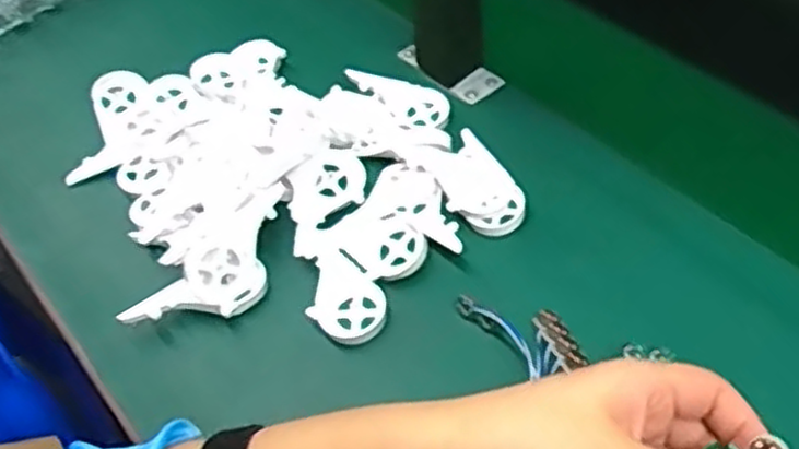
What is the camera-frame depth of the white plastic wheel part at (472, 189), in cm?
60.3
